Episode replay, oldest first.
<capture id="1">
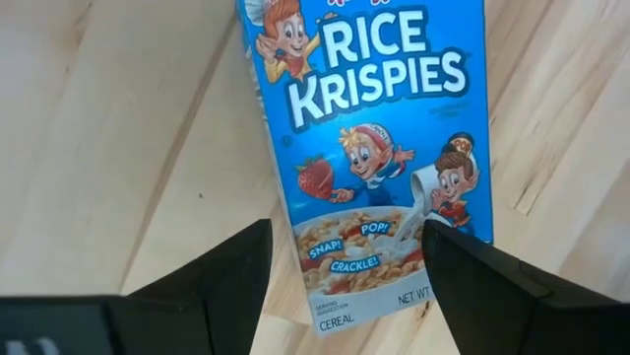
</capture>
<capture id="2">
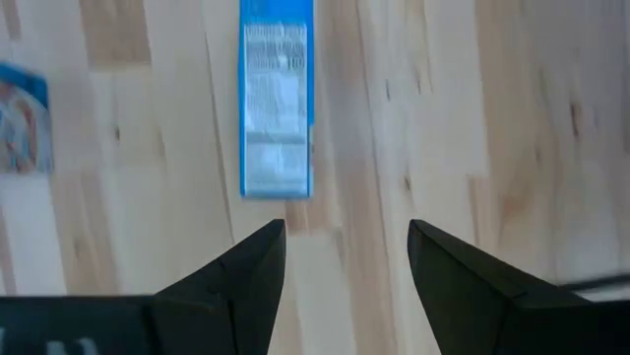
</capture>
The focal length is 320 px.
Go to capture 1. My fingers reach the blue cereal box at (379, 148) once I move 0.009 m right, 0.030 m up and 0.002 m forward.
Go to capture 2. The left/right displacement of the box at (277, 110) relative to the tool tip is 0.035 m left.
